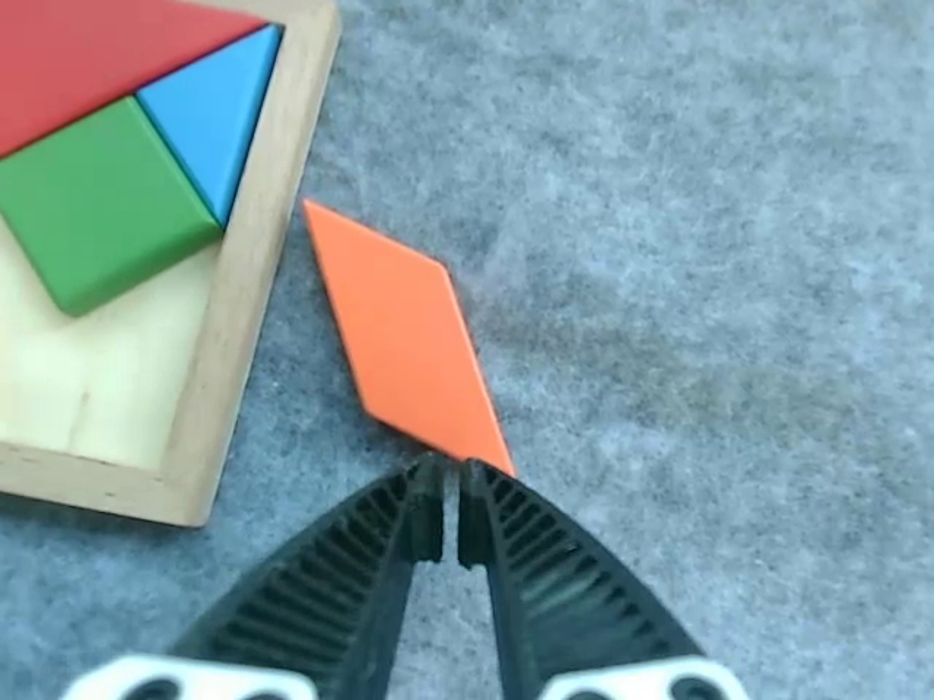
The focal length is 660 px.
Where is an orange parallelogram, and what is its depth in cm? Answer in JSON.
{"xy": [394, 302], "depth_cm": 13.6}
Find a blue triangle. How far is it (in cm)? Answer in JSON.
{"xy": [202, 108], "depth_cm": 14.4}
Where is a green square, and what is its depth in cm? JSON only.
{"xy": [102, 210], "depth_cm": 13.7}
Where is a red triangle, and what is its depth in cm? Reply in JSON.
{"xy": [73, 54], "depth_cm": 14.3}
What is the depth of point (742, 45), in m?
0.171
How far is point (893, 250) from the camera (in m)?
0.161
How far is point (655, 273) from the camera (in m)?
0.154
